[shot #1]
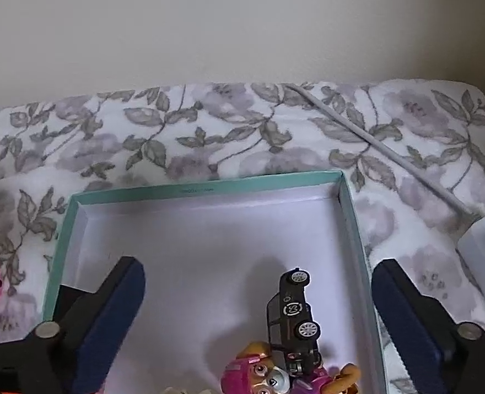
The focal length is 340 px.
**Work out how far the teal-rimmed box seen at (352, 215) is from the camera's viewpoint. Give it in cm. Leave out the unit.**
23.0

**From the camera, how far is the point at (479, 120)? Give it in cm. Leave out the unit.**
29.6

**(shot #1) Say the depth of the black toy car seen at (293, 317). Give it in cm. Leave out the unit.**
17.4

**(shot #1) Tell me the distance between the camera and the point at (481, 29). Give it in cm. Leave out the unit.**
29.2

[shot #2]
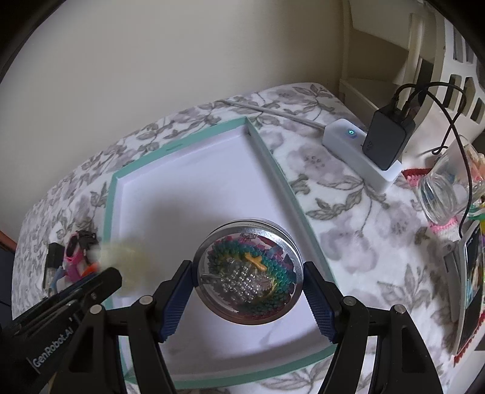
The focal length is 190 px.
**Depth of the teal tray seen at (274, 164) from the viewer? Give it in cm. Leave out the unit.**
19.7

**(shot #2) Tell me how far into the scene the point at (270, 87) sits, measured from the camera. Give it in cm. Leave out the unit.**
35.5

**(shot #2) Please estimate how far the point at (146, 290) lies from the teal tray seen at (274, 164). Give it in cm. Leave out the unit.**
19.8

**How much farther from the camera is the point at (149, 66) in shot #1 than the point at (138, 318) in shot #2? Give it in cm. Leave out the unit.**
31.8

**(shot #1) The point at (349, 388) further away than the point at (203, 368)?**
no

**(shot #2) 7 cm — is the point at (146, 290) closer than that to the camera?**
no

